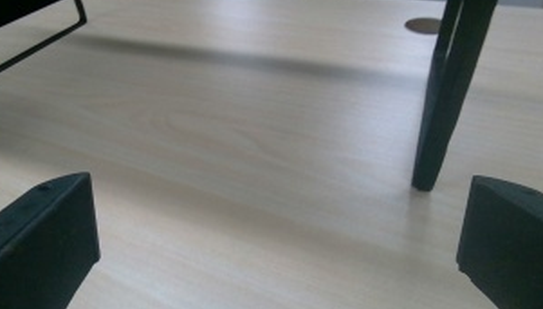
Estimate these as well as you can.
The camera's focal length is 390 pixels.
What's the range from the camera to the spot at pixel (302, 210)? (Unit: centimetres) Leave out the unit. 22.3
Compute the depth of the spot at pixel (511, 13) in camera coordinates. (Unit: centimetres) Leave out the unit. 43.1
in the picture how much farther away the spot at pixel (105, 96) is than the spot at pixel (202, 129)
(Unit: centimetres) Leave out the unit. 4.8
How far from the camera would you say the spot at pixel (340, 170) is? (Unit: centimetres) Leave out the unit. 24.8
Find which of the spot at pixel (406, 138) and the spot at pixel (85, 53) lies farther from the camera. spot at pixel (85, 53)
